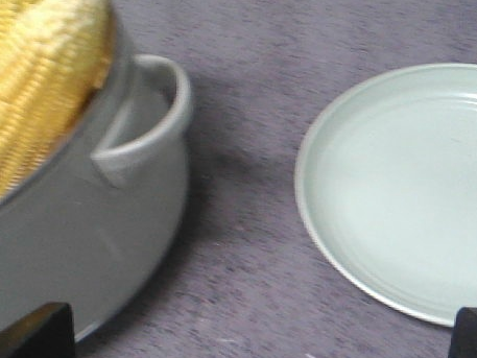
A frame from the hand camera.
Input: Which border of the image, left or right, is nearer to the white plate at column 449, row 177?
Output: right
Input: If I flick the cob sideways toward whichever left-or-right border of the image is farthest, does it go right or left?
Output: right
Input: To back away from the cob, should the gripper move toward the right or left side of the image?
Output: right
